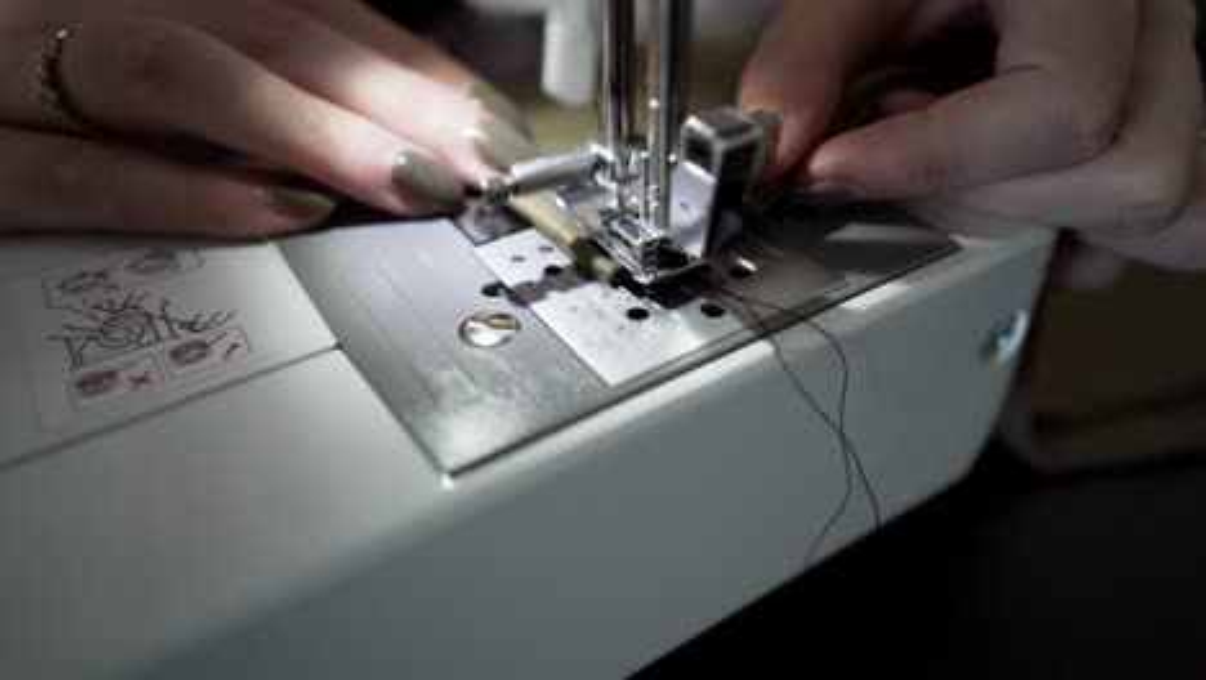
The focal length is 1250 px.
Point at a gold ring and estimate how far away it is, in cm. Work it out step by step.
Location: (55, 86)
Edges: (47, 42), (70, 130)
Apparent size = √((70 − 47)² + (130 − 42)²) = 91 px
Physical size ≈ 1.7 cm
Depth = focal length × physical size ÷ apparent size = 1250 × 1.7 ÷ 91 = 23.4 cm
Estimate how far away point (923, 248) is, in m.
0.239
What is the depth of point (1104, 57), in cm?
23.4
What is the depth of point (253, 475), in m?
0.196
